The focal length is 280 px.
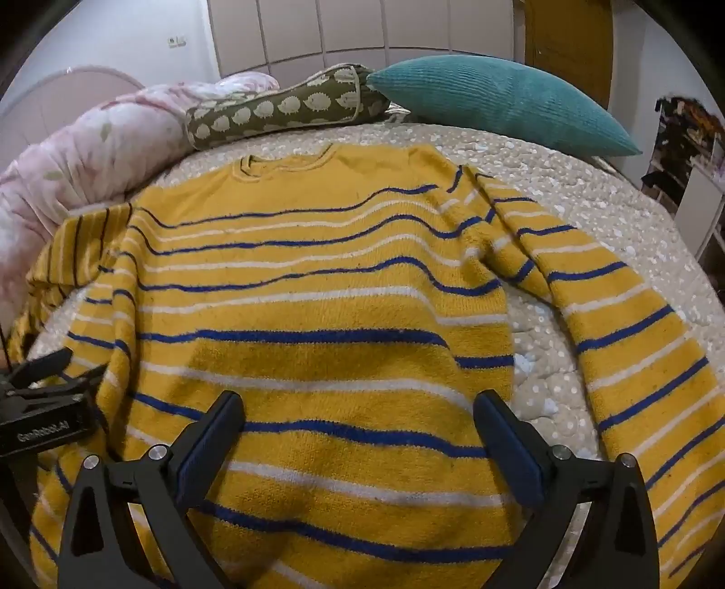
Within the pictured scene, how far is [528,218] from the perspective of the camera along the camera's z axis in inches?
6.26

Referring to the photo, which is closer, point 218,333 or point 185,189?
point 218,333

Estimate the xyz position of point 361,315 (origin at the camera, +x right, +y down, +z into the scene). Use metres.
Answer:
(0.002, 0.001, 0.113)

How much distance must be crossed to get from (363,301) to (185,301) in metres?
0.12

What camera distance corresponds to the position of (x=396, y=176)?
205 millimetres

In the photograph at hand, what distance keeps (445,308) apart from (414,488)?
0.08 meters

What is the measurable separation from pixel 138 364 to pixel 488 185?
0.925ft

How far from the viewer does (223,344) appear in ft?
0.40

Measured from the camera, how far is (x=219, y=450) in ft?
0.27

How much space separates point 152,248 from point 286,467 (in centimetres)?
23.6

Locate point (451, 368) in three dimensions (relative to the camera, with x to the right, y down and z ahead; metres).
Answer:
(0.036, 0.021, 0.099)

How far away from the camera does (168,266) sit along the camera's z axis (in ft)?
0.61

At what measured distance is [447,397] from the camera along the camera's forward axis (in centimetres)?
9.2

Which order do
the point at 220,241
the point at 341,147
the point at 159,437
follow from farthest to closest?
the point at 341,147, the point at 220,241, the point at 159,437

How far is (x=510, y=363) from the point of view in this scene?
107mm

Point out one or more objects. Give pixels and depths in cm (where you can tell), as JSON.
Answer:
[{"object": "teal cushion", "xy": [498, 104], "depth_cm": 26.3}, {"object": "beige dotted quilt", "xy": [589, 213]}, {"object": "sweater", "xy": [317, 317], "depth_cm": 12.0}, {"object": "cluttered shelf", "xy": [688, 136]}]

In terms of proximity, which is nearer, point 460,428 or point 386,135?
point 460,428

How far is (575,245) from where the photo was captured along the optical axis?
137 millimetres
